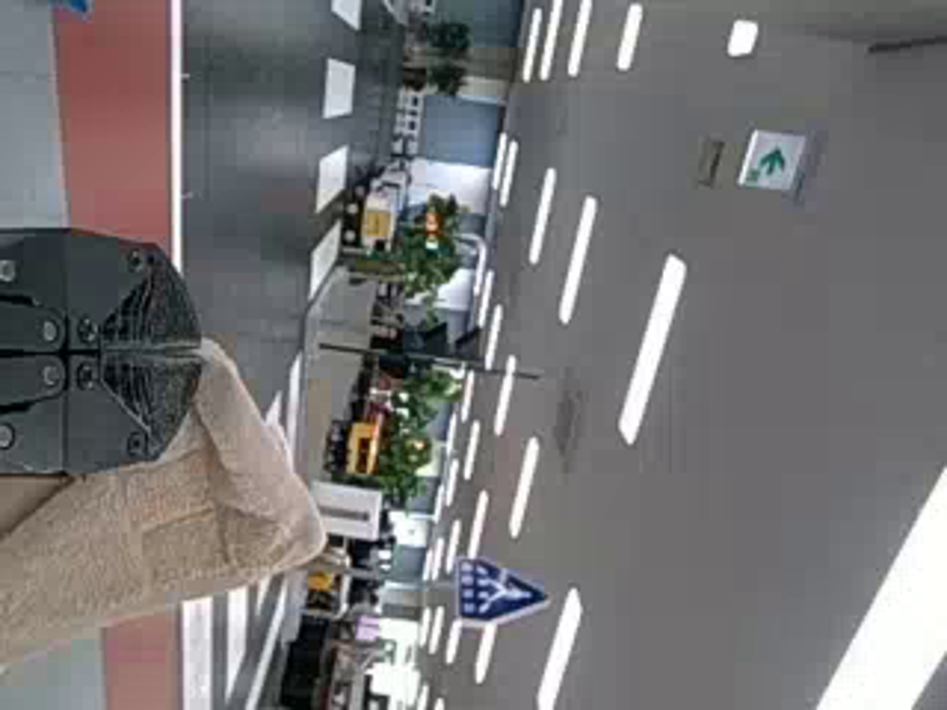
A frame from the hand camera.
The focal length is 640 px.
In a photo editor, should I drag the blue sign at x=498, y=593 left or right to bring it horizontally closer to the white sign at x=773, y=158?
Right

Should the camera pan right to bring the white sign at x=773, y=158 to the centre of the shot?
Yes

